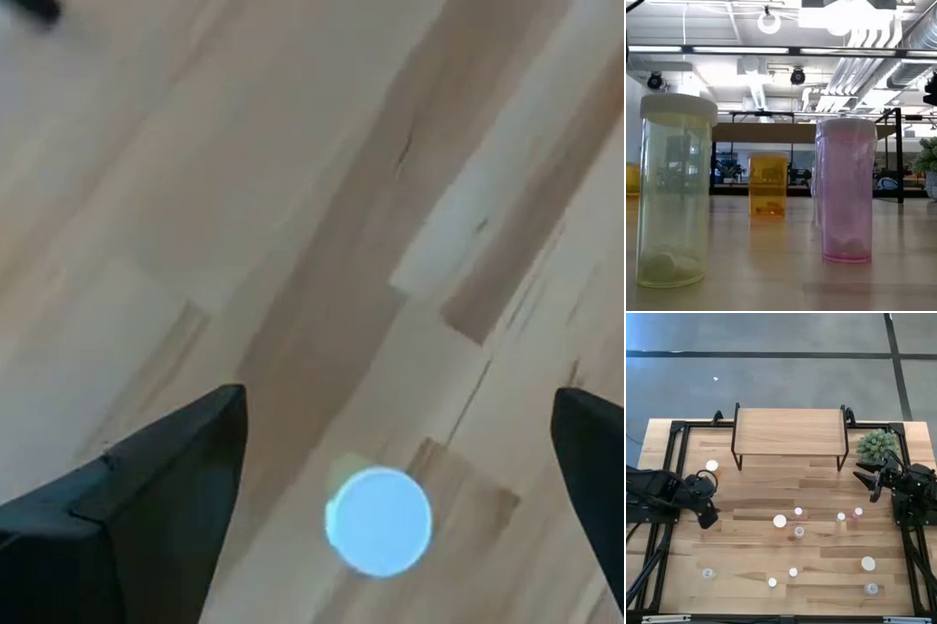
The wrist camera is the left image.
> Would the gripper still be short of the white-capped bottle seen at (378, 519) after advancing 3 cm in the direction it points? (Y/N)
Y
